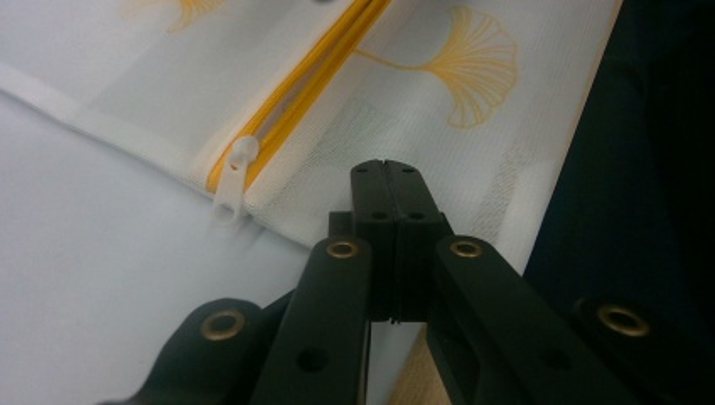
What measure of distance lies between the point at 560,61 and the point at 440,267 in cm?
11.9

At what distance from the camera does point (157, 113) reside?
13.2cm

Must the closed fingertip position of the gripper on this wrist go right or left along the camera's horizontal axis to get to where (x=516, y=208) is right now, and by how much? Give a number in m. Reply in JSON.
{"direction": "right", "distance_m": 0.045}

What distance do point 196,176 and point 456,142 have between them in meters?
0.086

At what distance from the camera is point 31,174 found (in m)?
0.130

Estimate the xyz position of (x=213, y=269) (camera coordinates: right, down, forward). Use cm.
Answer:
(-4.4, 2.0, 11.1)

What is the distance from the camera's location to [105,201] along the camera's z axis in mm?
123

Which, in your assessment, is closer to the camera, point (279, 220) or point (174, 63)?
point (279, 220)

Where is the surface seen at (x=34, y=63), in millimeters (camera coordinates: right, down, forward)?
(-134, -58, 150)

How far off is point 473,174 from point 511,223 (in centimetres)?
2.0

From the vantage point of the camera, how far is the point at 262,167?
0.390 feet

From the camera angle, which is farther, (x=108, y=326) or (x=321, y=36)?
(x=321, y=36)

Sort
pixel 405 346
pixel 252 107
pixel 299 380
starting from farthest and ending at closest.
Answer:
pixel 252 107 > pixel 405 346 > pixel 299 380

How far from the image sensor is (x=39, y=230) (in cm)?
11.9

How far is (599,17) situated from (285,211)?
15.0 cm

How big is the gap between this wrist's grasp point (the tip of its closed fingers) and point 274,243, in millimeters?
36

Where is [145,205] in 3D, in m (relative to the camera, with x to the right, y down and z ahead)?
(-0.071, 0.001, 0.122)

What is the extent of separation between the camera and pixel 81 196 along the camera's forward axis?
125 millimetres

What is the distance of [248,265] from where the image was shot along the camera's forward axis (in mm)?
111

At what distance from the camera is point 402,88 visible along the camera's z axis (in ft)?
0.451

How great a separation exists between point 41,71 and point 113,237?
0.286 feet

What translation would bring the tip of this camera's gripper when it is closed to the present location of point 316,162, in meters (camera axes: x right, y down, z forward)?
(-0.019, -0.009, 0.016)

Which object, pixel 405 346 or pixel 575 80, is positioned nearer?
pixel 405 346

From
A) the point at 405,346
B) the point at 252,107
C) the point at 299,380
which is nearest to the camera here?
the point at 299,380

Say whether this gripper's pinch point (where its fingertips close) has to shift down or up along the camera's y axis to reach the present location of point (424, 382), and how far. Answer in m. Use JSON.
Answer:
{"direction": "down", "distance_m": 0.051}

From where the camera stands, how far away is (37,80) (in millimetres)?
146

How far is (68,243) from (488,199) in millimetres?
135
